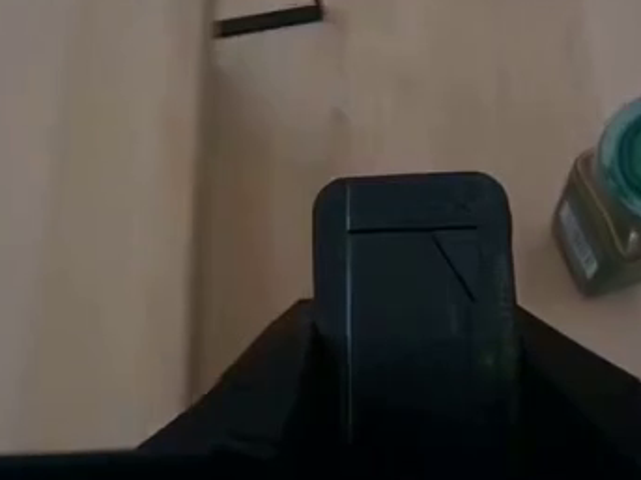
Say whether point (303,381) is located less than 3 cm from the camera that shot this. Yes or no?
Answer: No.
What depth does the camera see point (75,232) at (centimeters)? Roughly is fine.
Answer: 16 cm.
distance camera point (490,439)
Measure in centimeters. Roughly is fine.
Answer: 8 cm.
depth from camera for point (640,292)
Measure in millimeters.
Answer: 257 mm.
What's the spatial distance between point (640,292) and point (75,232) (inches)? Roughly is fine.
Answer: 9 in.
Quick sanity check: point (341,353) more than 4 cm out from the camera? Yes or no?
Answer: Yes.
